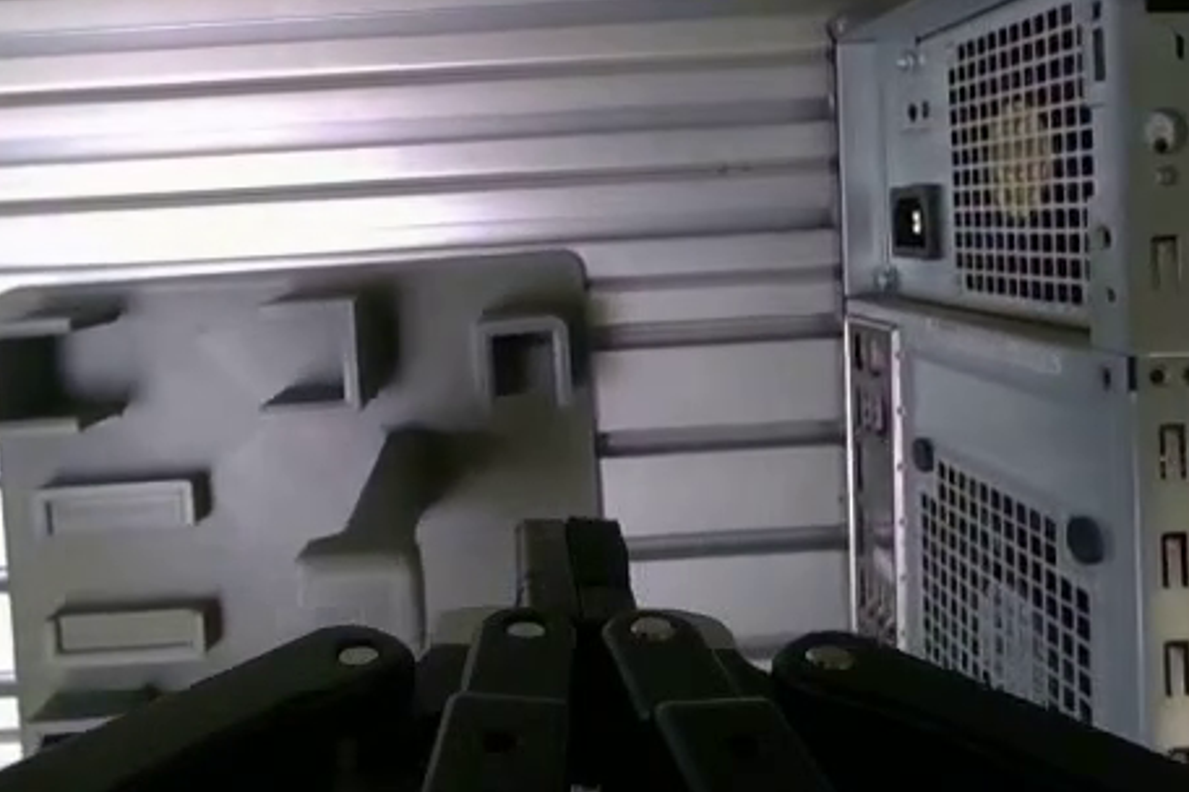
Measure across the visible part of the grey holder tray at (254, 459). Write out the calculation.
Real size ≈ 21.4 cm
Opposite edges: (6, 520), (594, 477)
Size in pixels = √((594 - 6)² + (520 - 477)²) = 590 px
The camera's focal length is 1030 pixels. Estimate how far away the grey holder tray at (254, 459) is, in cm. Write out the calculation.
Depth = focal length · real size / size in pixels = 1030 · 21.4 / 590 = 37.4 cm
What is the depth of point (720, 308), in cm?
37.4
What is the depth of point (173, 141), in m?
0.377
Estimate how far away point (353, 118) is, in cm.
37.5
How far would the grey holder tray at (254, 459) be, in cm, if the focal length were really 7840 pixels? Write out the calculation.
Depth = focal length · real size / size in pixels = 7840 · 21.4 / 590 = 284.4 cm
